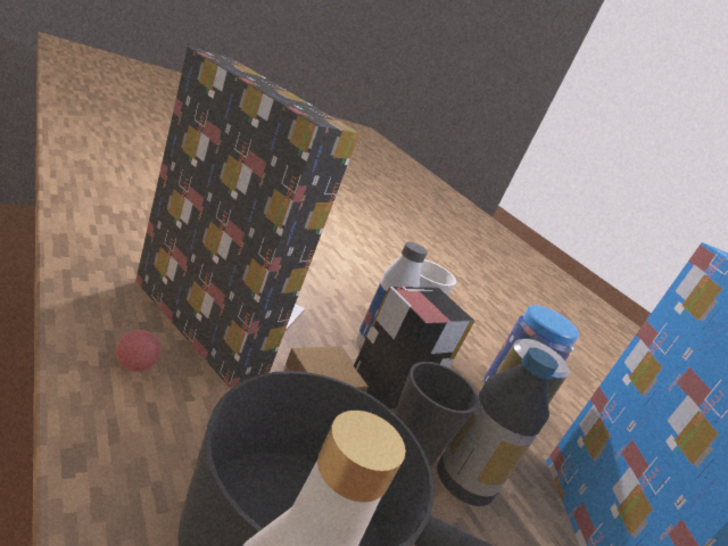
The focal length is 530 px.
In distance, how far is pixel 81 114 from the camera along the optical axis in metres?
1.07

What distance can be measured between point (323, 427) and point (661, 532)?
0.30m

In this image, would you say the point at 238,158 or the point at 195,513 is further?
the point at 238,158

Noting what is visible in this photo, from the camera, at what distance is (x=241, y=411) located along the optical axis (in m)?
0.43

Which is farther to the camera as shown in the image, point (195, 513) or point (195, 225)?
point (195, 225)

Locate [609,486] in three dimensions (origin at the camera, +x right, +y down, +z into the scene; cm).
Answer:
(23.9, 20.8, 51.7)

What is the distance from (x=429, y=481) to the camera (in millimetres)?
393

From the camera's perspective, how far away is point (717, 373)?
44.2cm

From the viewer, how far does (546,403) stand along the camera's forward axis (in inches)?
19.25

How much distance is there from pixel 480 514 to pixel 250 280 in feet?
1.04

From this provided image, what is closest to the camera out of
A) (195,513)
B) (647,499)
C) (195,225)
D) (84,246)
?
(195,513)

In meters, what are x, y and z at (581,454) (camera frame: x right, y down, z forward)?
(0.235, 0.196, 0.572)

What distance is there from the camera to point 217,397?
20.55 inches

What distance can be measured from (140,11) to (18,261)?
1185 mm

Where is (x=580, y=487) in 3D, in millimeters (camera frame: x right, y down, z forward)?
(227, 225, 556)

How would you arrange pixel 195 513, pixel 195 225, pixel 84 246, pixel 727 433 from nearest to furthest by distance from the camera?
1. pixel 195 513
2. pixel 727 433
3. pixel 195 225
4. pixel 84 246

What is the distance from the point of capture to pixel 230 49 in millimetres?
2680

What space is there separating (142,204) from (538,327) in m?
0.61

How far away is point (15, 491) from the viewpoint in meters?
1.30

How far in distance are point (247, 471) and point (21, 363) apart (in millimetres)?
1547

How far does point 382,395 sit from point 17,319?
1.71 metres

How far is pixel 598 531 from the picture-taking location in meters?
0.51

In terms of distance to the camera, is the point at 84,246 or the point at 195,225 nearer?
the point at 195,225
